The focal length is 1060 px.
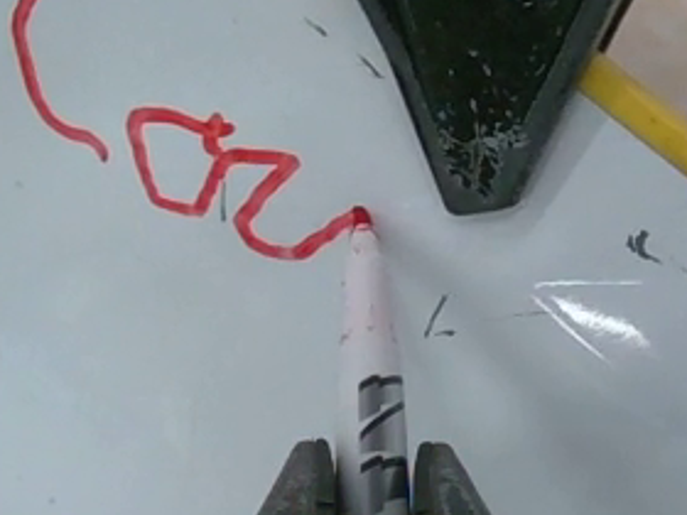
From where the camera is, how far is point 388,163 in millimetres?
181

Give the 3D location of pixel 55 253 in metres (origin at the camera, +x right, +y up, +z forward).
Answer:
(-0.060, 0.000, 0.226)

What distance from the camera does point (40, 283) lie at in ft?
0.756

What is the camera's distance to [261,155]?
0.194 m

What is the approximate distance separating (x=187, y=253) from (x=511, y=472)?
2.95 inches

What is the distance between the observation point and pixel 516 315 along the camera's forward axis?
6.99 inches

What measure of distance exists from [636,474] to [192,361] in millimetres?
92

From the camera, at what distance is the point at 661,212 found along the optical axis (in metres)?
0.160

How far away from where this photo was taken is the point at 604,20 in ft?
0.487

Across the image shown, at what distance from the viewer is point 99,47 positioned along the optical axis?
0.204 m

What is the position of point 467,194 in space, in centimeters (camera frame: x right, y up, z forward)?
(2.0, 1.0, 16.8)

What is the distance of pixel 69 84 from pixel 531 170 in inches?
3.75

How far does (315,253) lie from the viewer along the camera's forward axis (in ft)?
0.638

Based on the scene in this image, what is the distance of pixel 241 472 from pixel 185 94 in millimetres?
78

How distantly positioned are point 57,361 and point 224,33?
0.088 metres

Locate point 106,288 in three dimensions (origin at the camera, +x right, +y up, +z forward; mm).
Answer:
(-48, -7, 222)

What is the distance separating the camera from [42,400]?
0.796ft

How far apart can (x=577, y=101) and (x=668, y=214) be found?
22mm

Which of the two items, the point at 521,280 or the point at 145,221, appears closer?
the point at 521,280
